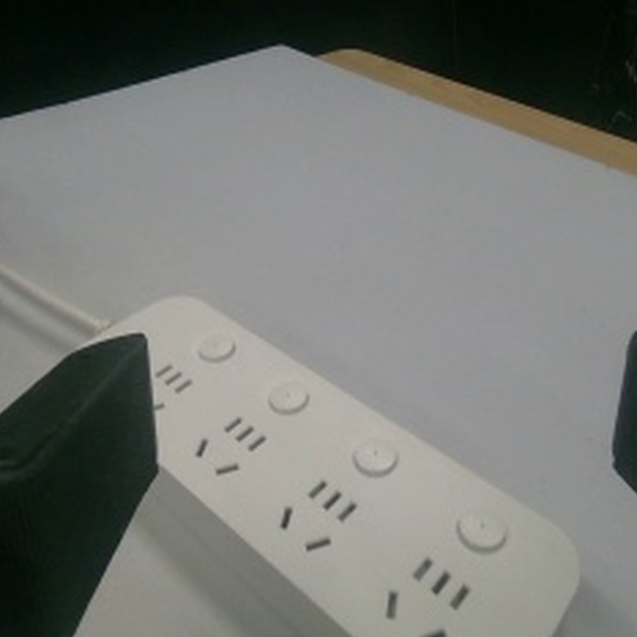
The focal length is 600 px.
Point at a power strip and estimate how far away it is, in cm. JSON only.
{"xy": [389, 553], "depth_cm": 17.8}
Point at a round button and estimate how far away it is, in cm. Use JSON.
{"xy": [482, 529], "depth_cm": 18.1}
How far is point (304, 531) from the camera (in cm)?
18.4
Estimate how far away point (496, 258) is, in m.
0.346
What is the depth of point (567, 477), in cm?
23.4
